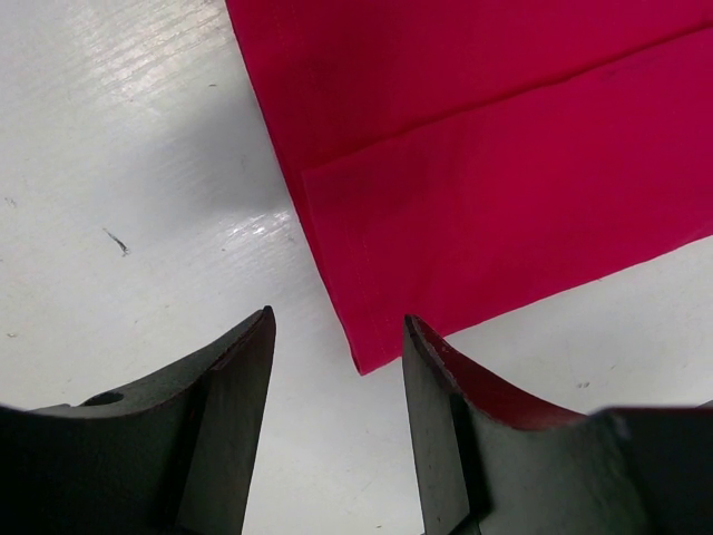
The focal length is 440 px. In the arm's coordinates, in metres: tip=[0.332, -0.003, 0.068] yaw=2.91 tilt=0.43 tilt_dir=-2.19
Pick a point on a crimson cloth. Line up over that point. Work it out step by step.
Crimson cloth: pixel (486, 156)
Spot straight below the gripper: (323, 257)
Error right in the picture ≈ 0.073 m
Error up in the picture ≈ 0.041 m
Picture right, in the arm's axes = (cos(yaw), sin(yaw)) = (cos(2.91), sin(2.91)) = (-0.973, 0.230)
Picture up, in the arm's axes = (-sin(yaw), cos(yaw)) = (-0.230, -0.973)
Move = error right × picture right + error up × picture up = 0.073 × (-0.973, 0.230) + 0.041 × (-0.230, -0.973) = (-0.080, -0.023) m
Target = tip + move = (0.332, -0.003) + (-0.080, -0.023) = (0.252, -0.026) m
Length of the move = √((-0.080)² + (-0.023)²) = 0.083 m
Lined up to begin with (within 0.02 m)? 0.083 ≥ 0.02, so no
